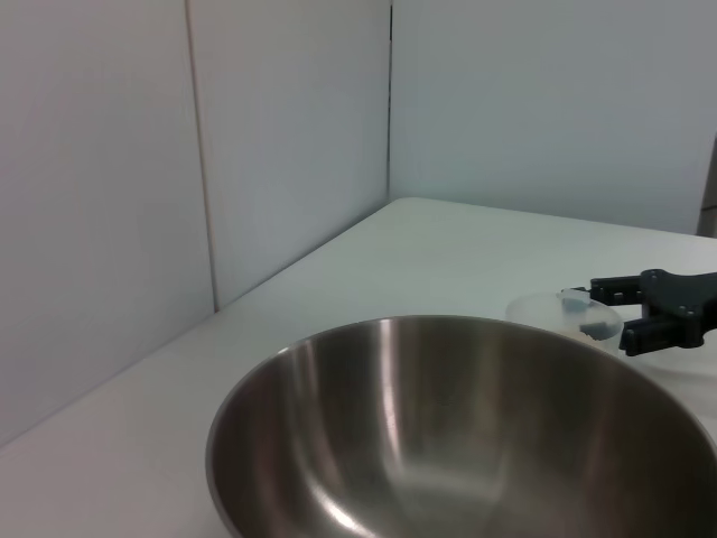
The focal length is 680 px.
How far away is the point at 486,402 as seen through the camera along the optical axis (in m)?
0.410

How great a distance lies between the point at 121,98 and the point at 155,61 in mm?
42

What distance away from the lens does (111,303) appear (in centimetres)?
49.8

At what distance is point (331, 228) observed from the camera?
31.15 inches

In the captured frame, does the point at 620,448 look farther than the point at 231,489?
Yes

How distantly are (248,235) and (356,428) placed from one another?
0.284 meters

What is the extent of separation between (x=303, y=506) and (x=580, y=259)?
461 millimetres

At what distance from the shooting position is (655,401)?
0.338 m

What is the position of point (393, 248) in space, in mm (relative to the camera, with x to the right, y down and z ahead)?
(47, -26, 754)

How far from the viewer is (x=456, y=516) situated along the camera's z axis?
0.374 metres

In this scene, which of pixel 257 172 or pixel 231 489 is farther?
pixel 257 172

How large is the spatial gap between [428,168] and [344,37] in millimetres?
229

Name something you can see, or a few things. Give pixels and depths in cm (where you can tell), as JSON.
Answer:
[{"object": "cup", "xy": [560, 315]}, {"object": "bowl", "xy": [469, 436], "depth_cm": 41.0}]

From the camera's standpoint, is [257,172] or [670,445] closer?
[670,445]

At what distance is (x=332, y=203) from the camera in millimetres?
783

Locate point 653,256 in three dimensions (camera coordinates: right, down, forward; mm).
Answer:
(318, -17, 724)

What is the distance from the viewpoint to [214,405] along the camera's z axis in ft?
1.575

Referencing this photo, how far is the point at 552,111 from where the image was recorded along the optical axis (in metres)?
0.824
